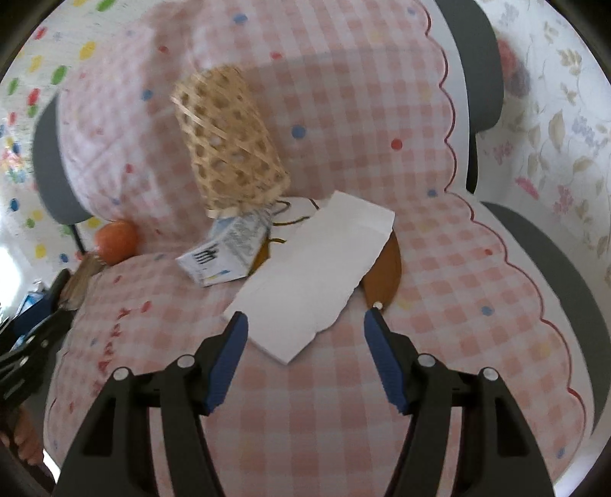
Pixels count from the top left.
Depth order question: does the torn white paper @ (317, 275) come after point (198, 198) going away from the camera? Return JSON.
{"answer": false}

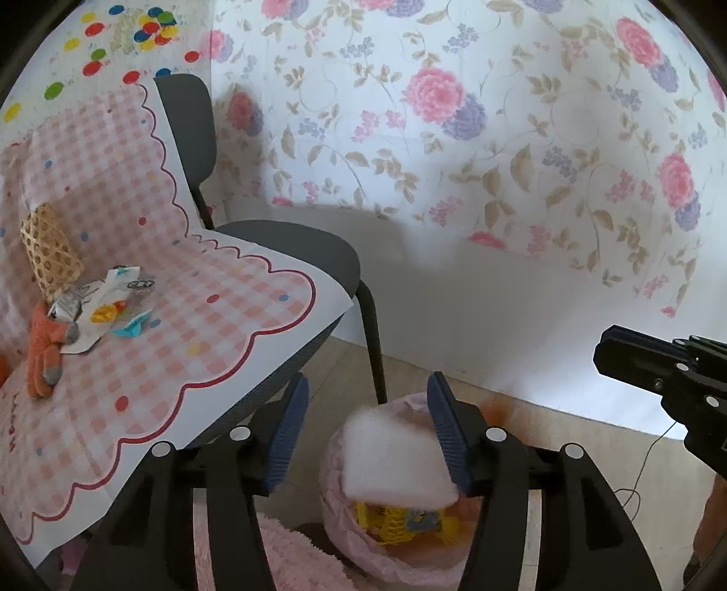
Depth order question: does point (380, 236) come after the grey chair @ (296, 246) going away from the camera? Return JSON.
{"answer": true}

